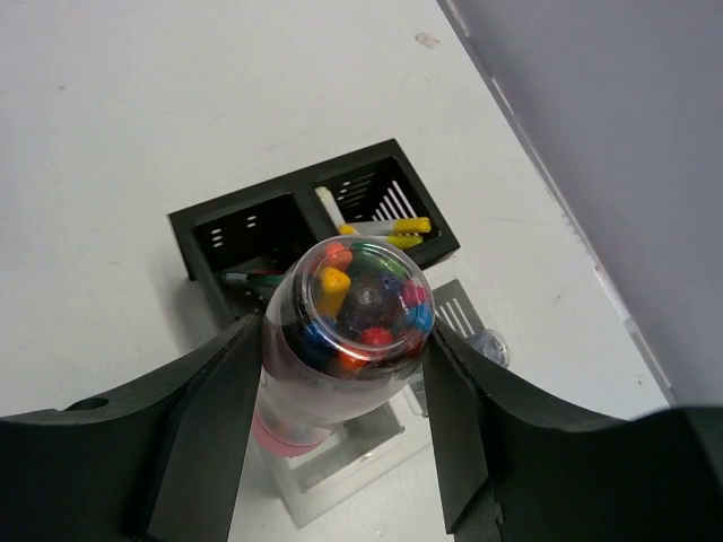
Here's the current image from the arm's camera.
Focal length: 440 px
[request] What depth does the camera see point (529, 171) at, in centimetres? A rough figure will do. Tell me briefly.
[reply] Looks like 57 cm.
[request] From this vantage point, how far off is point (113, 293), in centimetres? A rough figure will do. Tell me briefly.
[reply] Somewhere near 39 cm.
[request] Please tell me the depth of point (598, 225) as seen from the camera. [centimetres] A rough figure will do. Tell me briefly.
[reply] Estimated at 56 cm.
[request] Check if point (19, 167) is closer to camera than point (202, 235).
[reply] no
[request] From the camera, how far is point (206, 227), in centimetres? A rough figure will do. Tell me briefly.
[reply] About 31 cm.
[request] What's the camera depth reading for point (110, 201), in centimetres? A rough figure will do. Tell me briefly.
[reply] 42 cm.
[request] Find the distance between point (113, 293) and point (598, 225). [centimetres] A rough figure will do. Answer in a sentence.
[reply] I'd say 55 cm.
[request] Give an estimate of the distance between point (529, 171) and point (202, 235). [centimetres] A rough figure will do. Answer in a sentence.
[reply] It's about 43 cm.
